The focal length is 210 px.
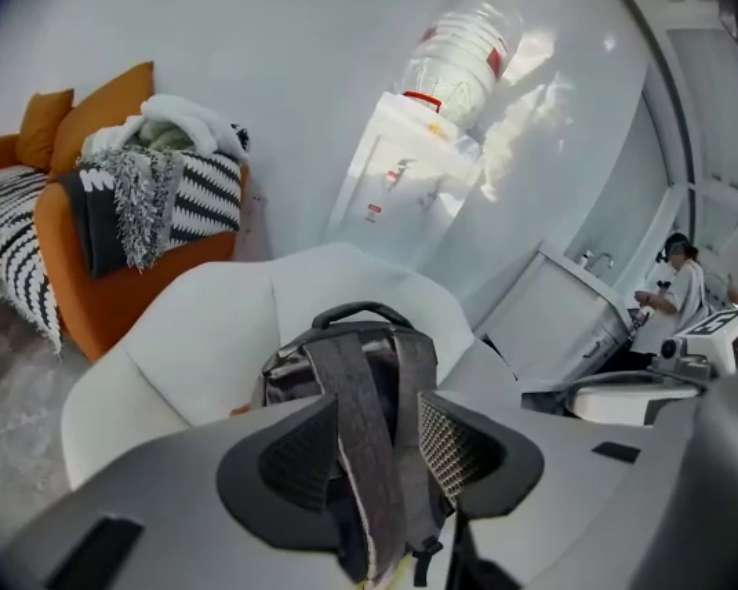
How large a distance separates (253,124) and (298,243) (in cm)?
47.6

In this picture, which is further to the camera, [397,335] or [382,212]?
[382,212]

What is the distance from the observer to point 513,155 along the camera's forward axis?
66.0 centimetres

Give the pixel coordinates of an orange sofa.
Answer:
(86, 294)

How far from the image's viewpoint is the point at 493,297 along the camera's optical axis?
107.1 cm

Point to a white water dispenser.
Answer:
(395, 182)

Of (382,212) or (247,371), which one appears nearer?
(247,371)

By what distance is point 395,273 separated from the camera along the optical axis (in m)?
0.434

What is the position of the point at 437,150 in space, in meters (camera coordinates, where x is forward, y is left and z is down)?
(0.412, -0.158, -0.336)

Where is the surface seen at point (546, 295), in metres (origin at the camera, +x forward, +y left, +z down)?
(0.836, -0.876, 0.005)

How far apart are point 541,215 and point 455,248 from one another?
502mm

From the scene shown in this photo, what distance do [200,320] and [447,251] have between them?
0.909 metres

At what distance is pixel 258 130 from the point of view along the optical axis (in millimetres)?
561

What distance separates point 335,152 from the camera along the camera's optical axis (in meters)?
0.639

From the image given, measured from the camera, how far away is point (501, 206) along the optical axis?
786mm

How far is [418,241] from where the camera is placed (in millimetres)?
550

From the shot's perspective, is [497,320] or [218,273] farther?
[497,320]

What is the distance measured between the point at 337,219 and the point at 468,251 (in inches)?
26.96

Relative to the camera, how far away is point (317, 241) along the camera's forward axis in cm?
81.9
